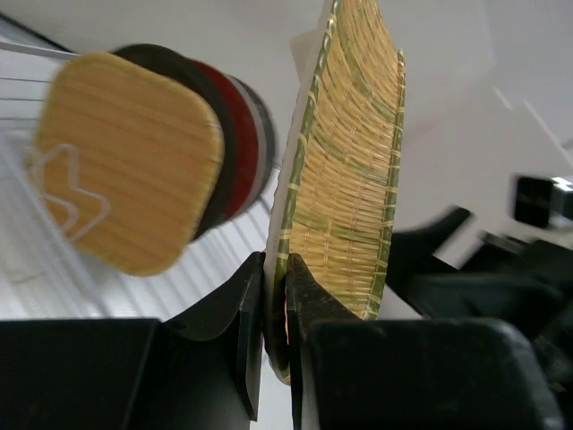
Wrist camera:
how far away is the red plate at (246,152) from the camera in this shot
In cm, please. ~41.4 centimetres
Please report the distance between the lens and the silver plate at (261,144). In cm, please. ~42.3 centimetres
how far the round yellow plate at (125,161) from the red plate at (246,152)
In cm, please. ~13.3 centimetres
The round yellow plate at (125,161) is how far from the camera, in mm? ~347 millimetres
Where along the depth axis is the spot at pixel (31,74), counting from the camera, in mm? ~475 millimetres
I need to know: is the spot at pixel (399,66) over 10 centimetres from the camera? yes
